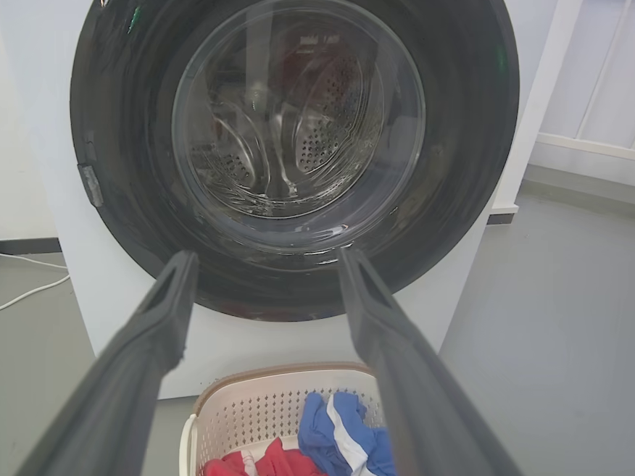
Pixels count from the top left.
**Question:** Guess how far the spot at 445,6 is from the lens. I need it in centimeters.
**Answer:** 35.5 cm.

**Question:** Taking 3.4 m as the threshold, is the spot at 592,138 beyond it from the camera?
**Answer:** No.

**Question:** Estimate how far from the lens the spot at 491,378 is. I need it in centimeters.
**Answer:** 75.3 cm.

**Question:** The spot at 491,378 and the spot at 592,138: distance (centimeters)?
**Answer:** 148.2 cm.

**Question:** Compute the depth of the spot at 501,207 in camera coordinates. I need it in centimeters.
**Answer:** 134.4 cm.

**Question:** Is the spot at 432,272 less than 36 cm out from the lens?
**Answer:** No.

